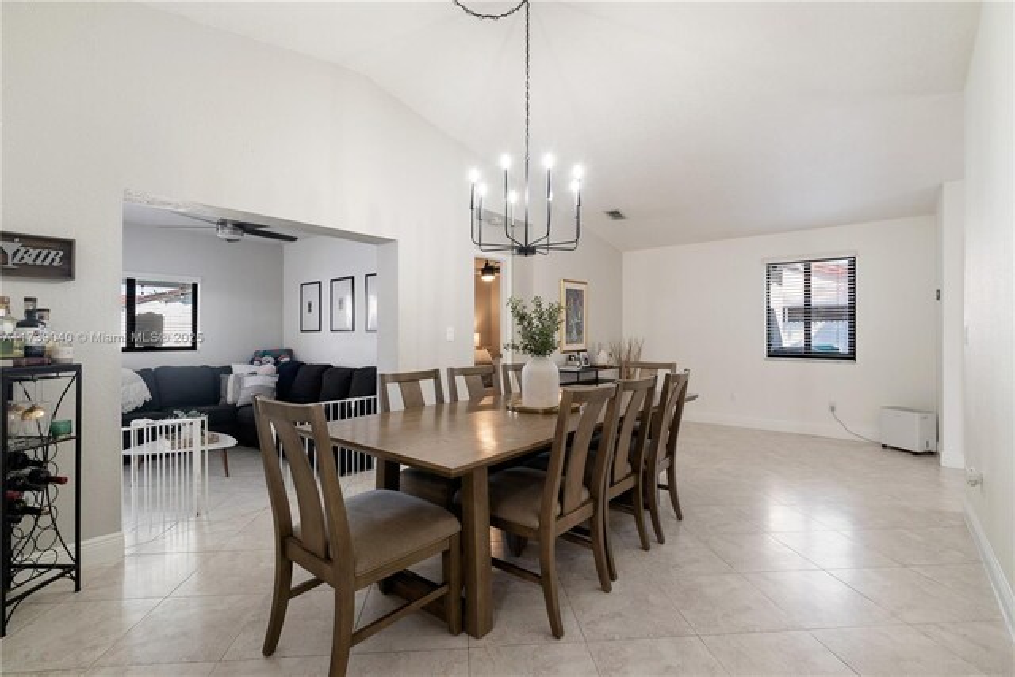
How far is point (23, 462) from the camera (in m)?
2.164
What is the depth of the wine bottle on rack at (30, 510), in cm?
215.3
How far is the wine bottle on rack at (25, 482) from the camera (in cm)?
216.0
